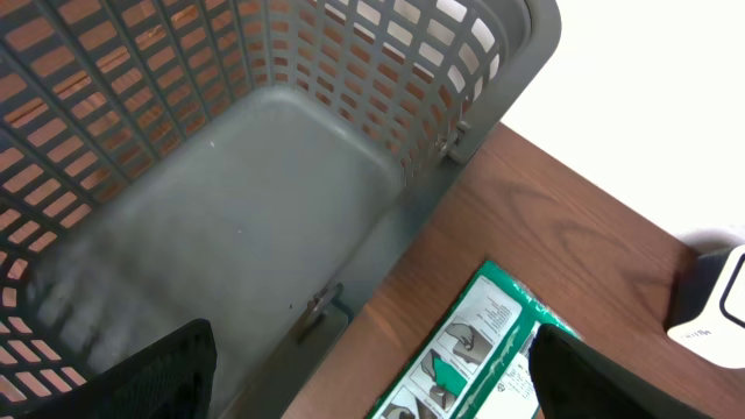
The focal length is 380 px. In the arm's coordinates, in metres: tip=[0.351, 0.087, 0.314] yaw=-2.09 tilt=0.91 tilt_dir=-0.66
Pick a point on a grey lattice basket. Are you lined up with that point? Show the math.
Grey lattice basket: pixel (257, 175)
Spot straight below the gripper: (315, 377)
Error right in the picture ~ -0.088 m
Error up in the picture ~ 0.223 m
Picture right, in the arm's axes = (cos(yaw), sin(yaw)) = (cos(-2.09), sin(-2.09)) = (-0.496, -0.868)
Picture up, in the arm's axes = (-sin(yaw), cos(yaw)) = (0.868, -0.496)
Move = error right * picture right + error up * picture up = -0.088 * (-0.496, -0.868) + 0.223 * (0.868, -0.496) = (0.237, -0.034) m
Goal = tip + move = (0.351, 0.087) + (0.237, -0.034) = (0.588, 0.053) m
Length of the move = sqrt(0.237**2 + (-0.034)**2) = 0.239 m
Lined up (within 0.02 m)? 0.239 >= 0.02, so no
